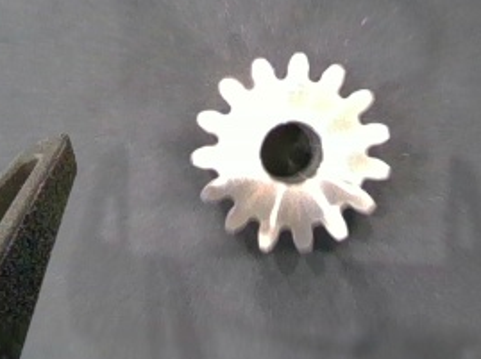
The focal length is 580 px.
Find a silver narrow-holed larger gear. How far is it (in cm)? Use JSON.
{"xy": [290, 161], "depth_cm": 15.3}
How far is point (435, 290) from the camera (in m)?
0.179
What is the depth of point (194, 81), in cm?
17.1
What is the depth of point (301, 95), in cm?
14.1
